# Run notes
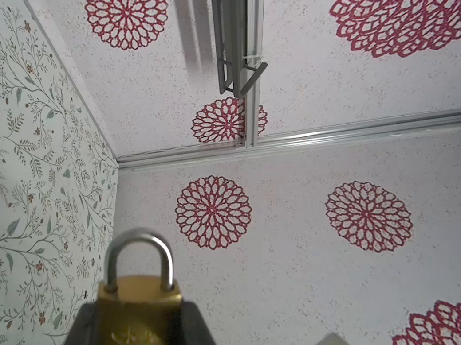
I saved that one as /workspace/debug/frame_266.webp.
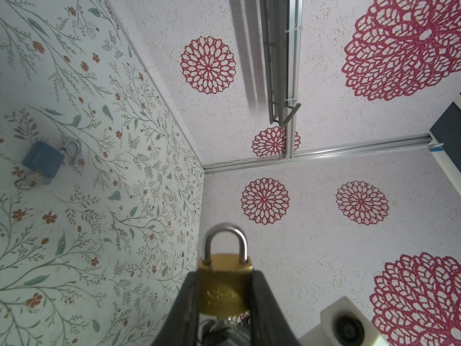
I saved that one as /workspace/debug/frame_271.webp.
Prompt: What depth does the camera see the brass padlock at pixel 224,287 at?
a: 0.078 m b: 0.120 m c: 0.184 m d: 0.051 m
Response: a

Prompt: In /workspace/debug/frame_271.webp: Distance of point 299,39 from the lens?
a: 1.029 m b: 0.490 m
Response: b

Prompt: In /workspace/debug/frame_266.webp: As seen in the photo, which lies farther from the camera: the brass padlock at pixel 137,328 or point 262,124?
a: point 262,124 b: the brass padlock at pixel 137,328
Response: a

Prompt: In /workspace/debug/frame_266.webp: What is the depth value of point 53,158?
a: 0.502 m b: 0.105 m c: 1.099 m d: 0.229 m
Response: a

